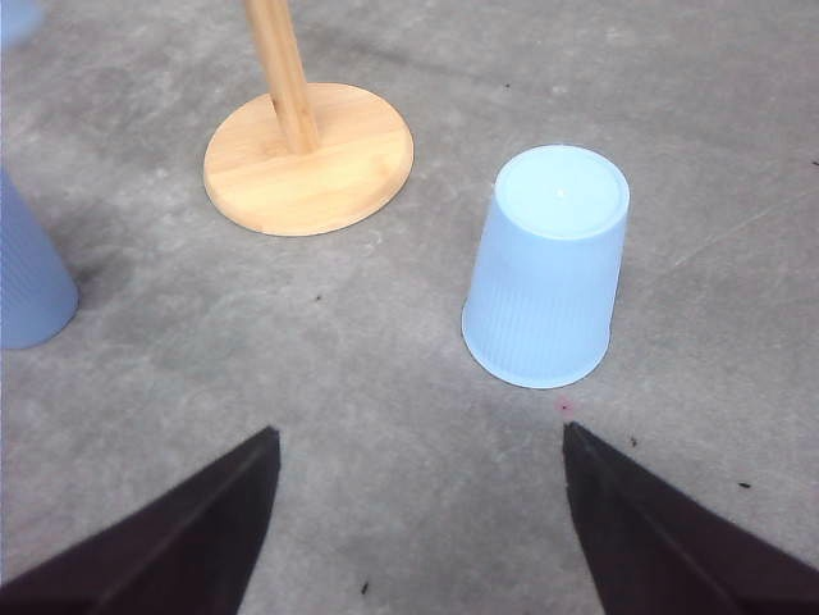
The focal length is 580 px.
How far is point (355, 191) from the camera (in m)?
0.39
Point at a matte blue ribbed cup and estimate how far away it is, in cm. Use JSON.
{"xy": [539, 306], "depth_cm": 26.6}
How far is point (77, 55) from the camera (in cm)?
51.6
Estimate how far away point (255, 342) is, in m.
0.34
